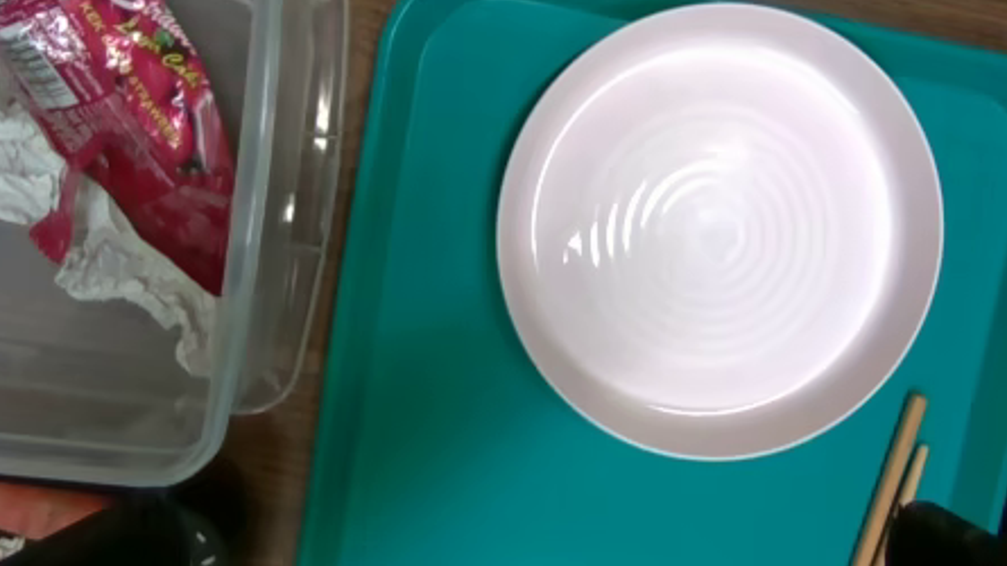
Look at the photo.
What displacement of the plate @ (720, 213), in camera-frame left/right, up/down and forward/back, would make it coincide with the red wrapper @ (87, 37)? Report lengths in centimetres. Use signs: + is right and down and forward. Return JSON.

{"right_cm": -24.5, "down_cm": -6.2, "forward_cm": -4.6}

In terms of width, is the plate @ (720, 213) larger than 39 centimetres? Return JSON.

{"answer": false}

